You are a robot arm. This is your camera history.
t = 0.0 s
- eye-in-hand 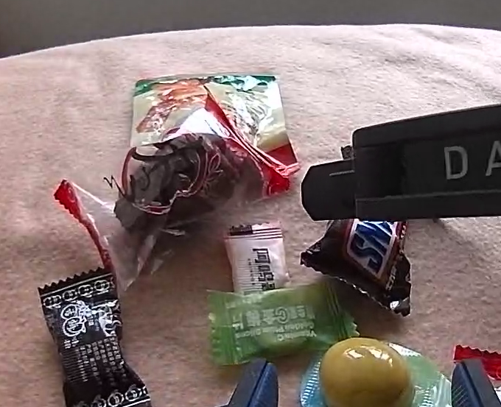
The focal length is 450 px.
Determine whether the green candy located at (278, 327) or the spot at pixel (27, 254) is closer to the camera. The green candy located at (278, 327)
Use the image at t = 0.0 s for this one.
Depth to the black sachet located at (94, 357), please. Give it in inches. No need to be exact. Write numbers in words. Five inches
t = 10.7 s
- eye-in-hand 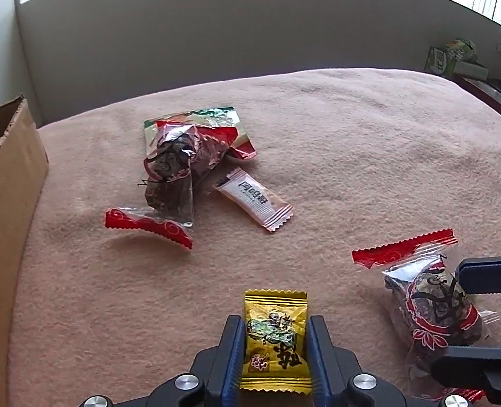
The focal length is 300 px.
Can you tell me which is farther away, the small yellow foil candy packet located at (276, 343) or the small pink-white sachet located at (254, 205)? The small pink-white sachet
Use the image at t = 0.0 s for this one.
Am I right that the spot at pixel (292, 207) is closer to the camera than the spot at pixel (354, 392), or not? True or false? False
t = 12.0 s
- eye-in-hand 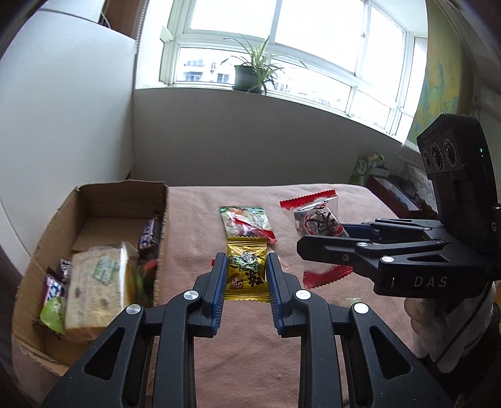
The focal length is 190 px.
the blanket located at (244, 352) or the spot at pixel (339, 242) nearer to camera The spot at pixel (339, 242)
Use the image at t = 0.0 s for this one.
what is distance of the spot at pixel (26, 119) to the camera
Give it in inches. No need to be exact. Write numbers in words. Nine inches
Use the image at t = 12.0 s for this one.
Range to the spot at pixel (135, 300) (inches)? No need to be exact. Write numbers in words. Six inches
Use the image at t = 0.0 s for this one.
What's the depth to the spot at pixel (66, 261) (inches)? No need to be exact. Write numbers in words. Seven inches
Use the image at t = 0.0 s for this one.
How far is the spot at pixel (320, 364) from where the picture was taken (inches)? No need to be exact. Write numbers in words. Five inches
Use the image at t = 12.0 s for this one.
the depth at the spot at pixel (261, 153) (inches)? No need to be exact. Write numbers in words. Thirty-two inches
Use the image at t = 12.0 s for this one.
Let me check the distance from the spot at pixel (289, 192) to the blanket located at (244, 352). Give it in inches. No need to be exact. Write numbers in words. Thirteen inches
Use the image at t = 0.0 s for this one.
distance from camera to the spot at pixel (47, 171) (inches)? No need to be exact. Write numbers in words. Eight inches
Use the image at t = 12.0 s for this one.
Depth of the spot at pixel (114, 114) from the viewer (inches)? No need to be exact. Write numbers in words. Seventeen inches
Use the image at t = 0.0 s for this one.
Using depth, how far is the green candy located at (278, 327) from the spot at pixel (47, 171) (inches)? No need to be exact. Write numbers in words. Five inches
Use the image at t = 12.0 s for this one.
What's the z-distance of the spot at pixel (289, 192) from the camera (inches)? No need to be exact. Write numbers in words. Sixteen inches
